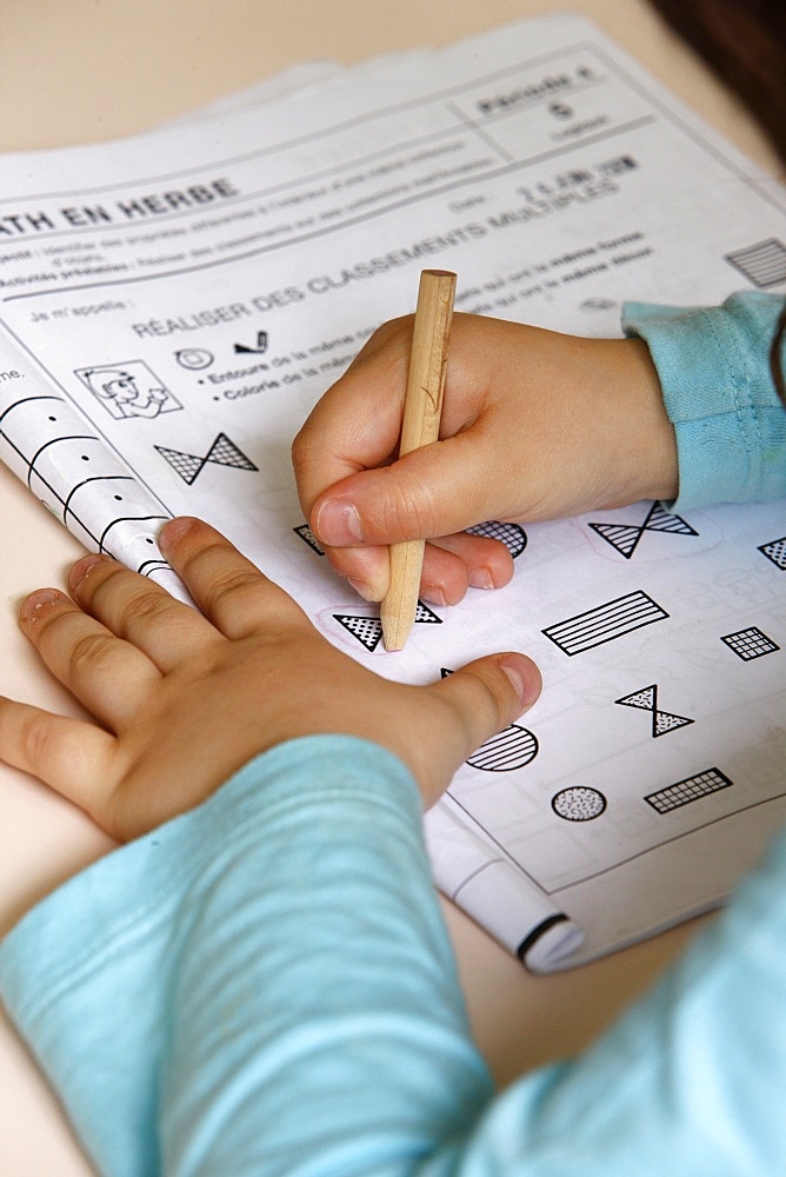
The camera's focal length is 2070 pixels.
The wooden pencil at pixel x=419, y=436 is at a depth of 45.7 cm.
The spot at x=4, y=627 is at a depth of 46.4 cm.
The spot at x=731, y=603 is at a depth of 48.1 cm.
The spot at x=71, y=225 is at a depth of 55.8 cm.
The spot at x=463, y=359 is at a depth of 47.8 cm.
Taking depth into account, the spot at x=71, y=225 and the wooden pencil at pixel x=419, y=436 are 15.1 cm apart.
